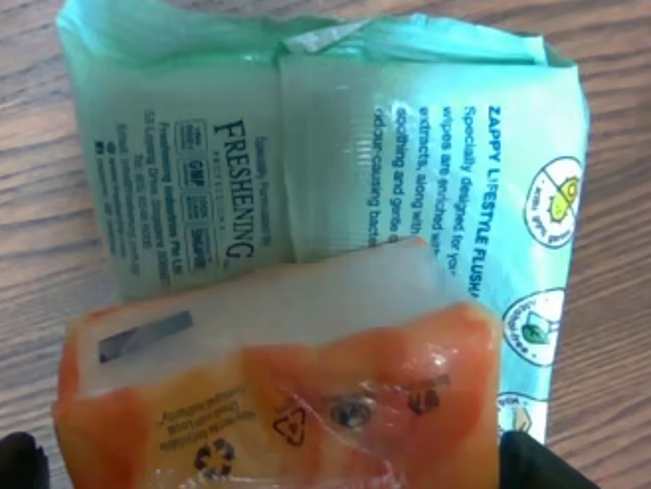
- Please report the distance between the lens and the spot at x=252, y=262. Use mm. Leave out the unit.
= 90
- what is distance of the spot at x=432, y=44 to the camera
Use mm. Leave out the unit.
= 87
- Depth estimate for the spot at x=103, y=171, please. Use mm. Leave out the unit.
= 87
- If you measured straight from the spot at x=103, y=171 to the spot at x=220, y=430 with a ruler, what would you get? Use mm. Leave out the unit.
= 39
- Judging from the image, how far is the spot at x=252, y=262 from the spot at x=123, y=256? Use mm. Leave out the unit.
= 19
- Let me check the distance from the spot at x=432, y=44 to the spot at x=426, y=444. Use mm. Leave out the unit.
= 51
- the camera and the spot at x=371, y=32 more than 150 millimetres apart? Reply YES or NO.
= NO.
